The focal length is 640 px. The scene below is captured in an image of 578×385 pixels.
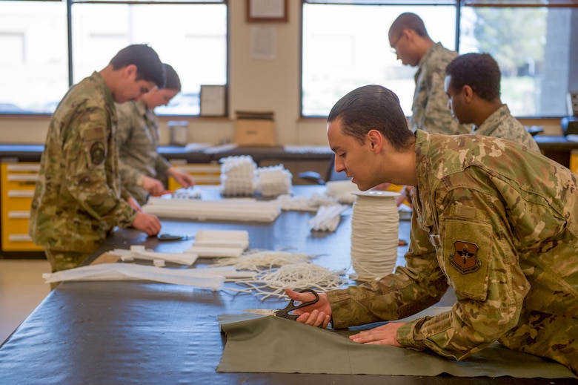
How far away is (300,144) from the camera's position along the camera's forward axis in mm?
6008

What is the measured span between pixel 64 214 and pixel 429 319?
1.81m

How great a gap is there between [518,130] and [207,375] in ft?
5.54

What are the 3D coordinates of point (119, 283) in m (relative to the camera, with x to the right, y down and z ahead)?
(-0.54, 0.29, 2.03)

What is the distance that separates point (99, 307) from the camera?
179cm

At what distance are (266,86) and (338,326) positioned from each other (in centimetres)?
451

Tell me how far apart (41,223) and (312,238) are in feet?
3.78

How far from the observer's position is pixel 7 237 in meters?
5.31

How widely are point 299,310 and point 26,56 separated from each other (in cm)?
526

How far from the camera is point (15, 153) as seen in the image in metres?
5.21

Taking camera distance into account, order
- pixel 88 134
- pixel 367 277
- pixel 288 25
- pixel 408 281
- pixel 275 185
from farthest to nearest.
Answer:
1. pixel 288 25
2. pixel 275 185
3. pixel 88 134
4. pixel 367 277
5. pixel 408 281

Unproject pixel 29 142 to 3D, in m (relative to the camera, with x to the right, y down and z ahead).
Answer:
(-2.40, -0.46, 5.91)

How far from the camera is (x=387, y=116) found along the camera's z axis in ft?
4.57

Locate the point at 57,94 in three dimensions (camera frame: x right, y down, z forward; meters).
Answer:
(-2.18, -0.92, 6.04)

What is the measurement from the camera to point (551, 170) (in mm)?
1360

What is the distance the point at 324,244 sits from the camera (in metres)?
2.62

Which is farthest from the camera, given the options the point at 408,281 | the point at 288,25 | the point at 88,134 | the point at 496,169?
the point at 288,25

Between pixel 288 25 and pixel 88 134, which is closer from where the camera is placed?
pixel 88 134

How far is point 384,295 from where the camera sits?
1.65 m

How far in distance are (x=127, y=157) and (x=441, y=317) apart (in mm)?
2889

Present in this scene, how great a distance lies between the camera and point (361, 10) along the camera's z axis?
19.4ft

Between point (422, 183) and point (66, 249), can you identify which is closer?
point (422, 183)

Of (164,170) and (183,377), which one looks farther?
(164,170)
